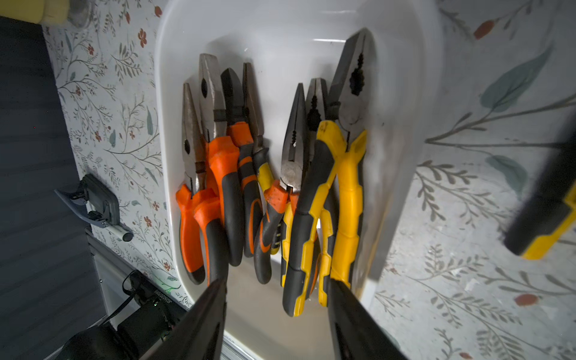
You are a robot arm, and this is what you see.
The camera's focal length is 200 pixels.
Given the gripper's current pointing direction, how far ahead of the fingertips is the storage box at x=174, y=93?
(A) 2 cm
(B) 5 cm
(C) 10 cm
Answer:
C
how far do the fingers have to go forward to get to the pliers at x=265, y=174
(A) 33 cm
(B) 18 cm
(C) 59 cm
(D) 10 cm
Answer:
D
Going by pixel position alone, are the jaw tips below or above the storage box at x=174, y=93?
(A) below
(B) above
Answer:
A
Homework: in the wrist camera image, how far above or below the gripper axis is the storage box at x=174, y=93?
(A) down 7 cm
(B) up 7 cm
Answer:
B
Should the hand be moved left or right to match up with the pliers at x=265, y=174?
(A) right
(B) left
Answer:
B
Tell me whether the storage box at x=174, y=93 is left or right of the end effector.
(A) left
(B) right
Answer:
A
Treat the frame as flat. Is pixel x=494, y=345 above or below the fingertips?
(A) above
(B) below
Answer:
B
